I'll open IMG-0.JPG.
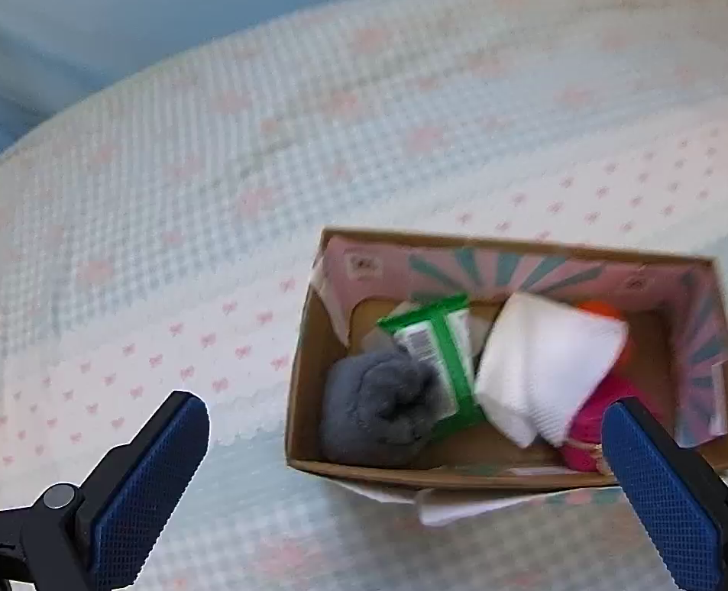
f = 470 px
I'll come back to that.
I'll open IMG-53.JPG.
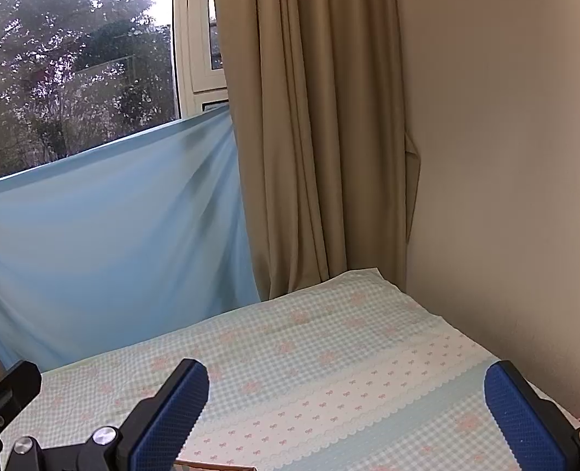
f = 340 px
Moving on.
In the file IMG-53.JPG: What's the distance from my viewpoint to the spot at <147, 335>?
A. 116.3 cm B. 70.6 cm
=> A.
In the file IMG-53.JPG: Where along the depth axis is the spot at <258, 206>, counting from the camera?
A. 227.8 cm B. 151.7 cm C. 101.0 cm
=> C.
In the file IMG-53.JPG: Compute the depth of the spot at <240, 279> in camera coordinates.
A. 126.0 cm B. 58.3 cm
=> A.
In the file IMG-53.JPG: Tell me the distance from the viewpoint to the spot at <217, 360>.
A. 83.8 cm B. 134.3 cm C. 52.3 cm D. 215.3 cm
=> A.
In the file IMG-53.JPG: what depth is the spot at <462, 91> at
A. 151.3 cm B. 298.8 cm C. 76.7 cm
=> C.
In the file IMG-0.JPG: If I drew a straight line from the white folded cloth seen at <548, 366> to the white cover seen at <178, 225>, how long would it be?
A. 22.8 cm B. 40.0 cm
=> B.
